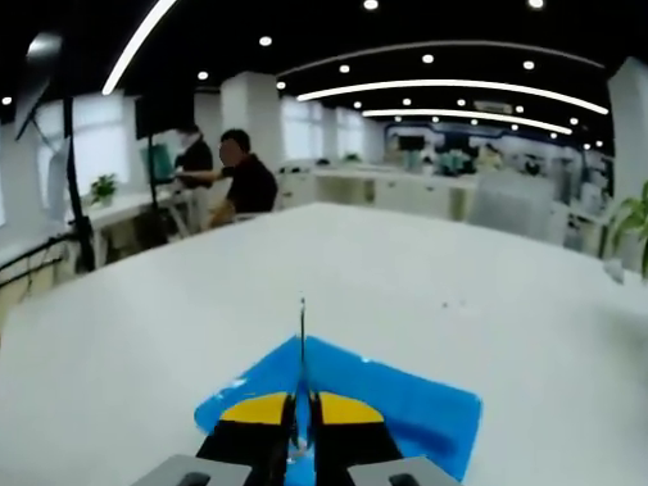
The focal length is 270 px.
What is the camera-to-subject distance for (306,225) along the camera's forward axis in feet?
2.700

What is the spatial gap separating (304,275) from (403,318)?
0.671 feet

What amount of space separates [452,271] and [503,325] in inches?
7.38

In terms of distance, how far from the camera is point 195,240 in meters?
0.710

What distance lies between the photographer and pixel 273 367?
0.206 metres

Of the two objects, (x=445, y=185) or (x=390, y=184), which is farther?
(x=390, y=184)

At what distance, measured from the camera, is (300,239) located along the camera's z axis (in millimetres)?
692

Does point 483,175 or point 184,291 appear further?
point 483,175

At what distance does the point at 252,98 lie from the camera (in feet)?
11.235

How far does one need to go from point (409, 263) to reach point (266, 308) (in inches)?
11.90

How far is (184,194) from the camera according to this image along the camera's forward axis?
6.493 feet

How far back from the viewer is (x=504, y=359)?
250 millimetres

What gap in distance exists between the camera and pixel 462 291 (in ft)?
1.351

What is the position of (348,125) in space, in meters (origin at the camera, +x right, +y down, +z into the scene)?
(0.585, -2.657, 5.707)

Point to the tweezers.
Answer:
(300,336)

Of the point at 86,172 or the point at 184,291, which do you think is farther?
the point at 86,172

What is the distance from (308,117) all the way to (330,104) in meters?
0.689

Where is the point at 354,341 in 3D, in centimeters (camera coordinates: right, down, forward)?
(3.8, 11.6, 30.6)

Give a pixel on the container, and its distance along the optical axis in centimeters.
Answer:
(411, 414), 17.9 centimeters
